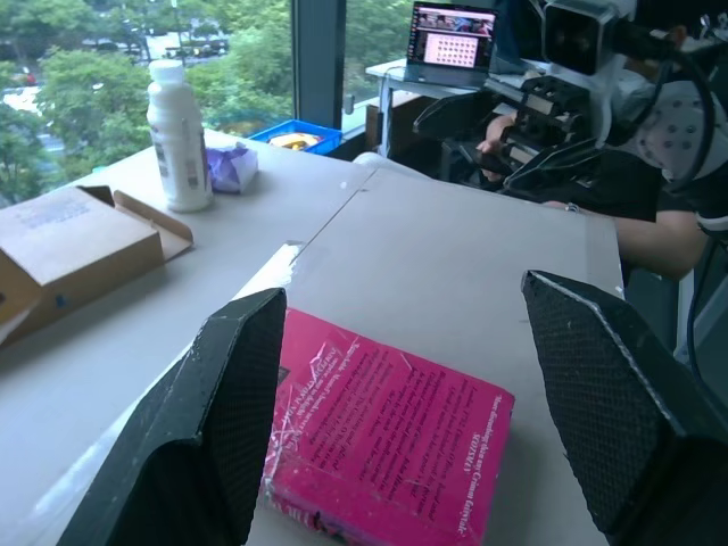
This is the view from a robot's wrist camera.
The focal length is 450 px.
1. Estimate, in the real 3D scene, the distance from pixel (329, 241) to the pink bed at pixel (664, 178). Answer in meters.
I can't see the pink bed here.
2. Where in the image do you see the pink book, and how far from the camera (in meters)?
(387, 445), 0.301 m
